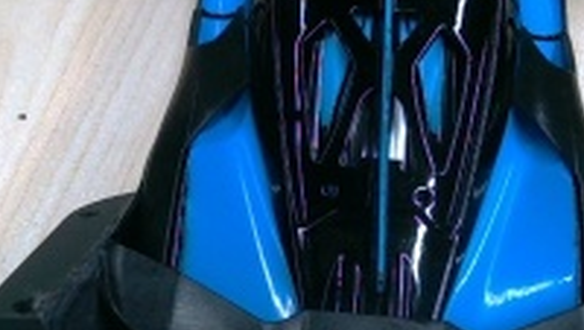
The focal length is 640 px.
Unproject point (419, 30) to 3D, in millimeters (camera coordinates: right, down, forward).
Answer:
(16, -17, 81)

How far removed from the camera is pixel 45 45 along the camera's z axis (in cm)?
13.4

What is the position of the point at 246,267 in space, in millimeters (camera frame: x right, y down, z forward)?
(-5, 12, 73)

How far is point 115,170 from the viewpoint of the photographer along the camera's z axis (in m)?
0.120

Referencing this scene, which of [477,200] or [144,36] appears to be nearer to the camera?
[477,200]

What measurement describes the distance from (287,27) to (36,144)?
0.064 metres

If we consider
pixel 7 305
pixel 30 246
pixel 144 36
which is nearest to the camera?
pixel 7 305

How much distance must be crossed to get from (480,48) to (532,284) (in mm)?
31

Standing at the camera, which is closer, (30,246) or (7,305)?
(7,305)

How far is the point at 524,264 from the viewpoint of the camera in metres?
0.072

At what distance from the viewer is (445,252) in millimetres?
71

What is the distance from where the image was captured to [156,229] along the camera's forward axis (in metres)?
0.079

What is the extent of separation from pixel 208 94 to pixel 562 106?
0.149 feet

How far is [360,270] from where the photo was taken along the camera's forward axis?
71 mm

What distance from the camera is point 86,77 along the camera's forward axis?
0.131 meters

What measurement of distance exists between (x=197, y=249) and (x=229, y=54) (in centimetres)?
2.7

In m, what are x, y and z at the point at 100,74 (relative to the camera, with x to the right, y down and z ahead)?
(-0.039, -0.018, 0.131)

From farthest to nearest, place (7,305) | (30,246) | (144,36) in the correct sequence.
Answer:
(144,36), (30,246), (7,305)

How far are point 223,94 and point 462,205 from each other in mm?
33

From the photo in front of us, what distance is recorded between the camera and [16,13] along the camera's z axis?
0.455 ft

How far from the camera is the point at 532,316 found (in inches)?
2.75
